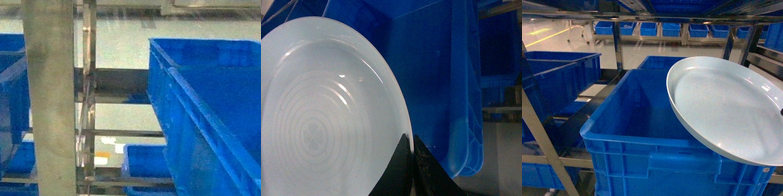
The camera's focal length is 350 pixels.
The point at (57, 194) and the shelf post at (43, 106) are 100 mm apart.
In this photo, of the point at (241, 171) and the point at (104, 77), the more distant one is the point at (104, 77).
Between the shelf post at (43, 106) and the point at (57, 194), the one lying at greater depth is the point at (57, 194).
Comparing how far the point at (56, 146) and the point at (202, 101) are from the camera, the farther is the point at (202, 101).
The range from the camera to the point at (253, 164) is 305 mm.
The point at (99, 97) sits 1125 mm from the camera.
The actual distance between the point at (202, 101) and the point at (56, 146) is close to 221 mm.
The Euclidean distance from the point at (253, 164) to the point at (104, 77) measures 846 mm.
